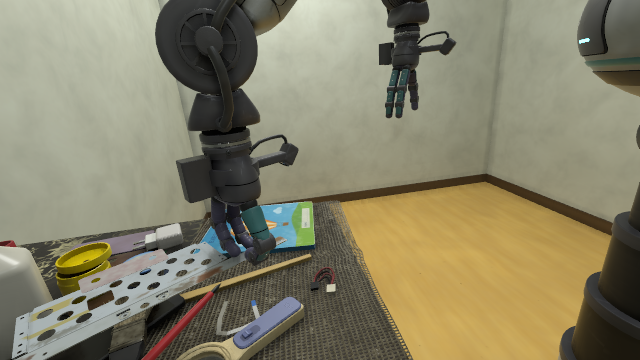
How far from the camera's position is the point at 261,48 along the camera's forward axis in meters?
2.029

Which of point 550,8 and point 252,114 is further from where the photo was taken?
point 550,8

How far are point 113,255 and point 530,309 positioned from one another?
155.2cm

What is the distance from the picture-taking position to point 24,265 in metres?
0.295

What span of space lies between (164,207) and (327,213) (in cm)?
127.4

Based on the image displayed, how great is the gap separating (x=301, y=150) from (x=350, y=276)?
1.972 metres

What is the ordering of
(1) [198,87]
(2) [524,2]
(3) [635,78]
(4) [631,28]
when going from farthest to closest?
(2) [524,2]
(3) [635,78]
(4) [631,28]
(1) [198,87]

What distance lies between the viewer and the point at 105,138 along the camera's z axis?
3.498ft

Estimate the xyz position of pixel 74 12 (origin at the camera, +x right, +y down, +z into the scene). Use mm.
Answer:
(-851, -581, 981)

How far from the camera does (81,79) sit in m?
0.972

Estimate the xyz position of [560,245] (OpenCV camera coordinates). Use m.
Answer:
(1.417, 0.386, 1.666)

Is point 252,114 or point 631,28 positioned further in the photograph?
point 631,28

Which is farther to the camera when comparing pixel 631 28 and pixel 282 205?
pixel 282 205

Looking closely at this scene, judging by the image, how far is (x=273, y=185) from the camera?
7.736 feet

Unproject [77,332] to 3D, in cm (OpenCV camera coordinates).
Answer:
(-15.7, 9.9, 18.4)

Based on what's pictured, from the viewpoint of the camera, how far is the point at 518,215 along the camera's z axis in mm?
2042

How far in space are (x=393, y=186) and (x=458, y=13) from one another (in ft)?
4.778

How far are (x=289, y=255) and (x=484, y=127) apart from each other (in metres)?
2.660

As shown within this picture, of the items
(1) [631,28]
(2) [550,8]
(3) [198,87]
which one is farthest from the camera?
(2) [550,8]

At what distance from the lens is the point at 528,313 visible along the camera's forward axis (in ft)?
4.020

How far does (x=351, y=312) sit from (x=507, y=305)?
131.7 centimetres

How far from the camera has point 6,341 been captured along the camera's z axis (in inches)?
11.43

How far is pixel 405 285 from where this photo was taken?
144.8cm
